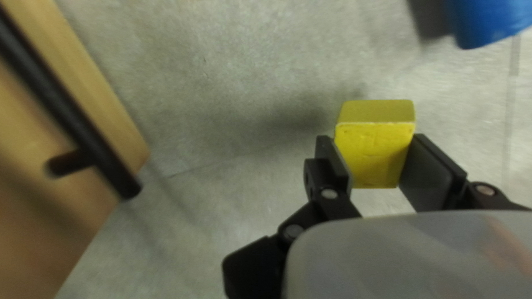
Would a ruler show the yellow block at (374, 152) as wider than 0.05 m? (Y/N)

N

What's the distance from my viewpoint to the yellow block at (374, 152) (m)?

0.145

